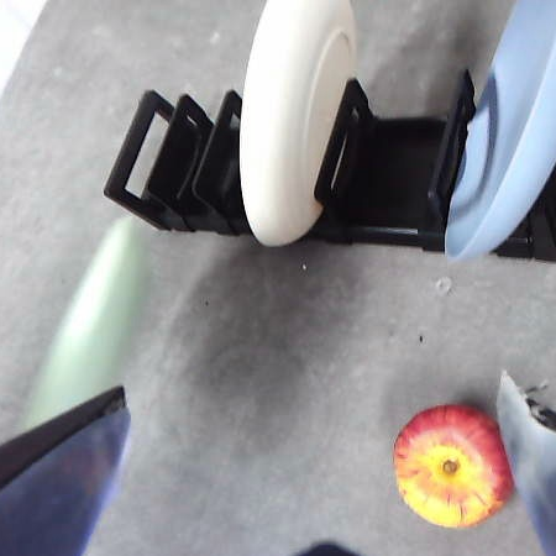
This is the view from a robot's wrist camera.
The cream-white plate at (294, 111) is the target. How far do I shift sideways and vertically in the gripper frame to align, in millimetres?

Left 14 mm, up 53 mm

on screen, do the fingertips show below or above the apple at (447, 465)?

Above

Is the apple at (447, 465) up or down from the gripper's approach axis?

Down

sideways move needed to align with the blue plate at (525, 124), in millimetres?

Right 95 mm

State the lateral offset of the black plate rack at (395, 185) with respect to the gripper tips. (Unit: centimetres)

Right 6.4 cm

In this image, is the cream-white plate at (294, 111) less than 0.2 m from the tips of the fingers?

No

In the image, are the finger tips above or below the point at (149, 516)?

Above

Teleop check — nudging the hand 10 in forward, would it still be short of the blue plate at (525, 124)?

No

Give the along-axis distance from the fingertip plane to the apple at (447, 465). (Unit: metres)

Around 0.147 m

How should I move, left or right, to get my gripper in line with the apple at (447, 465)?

Right

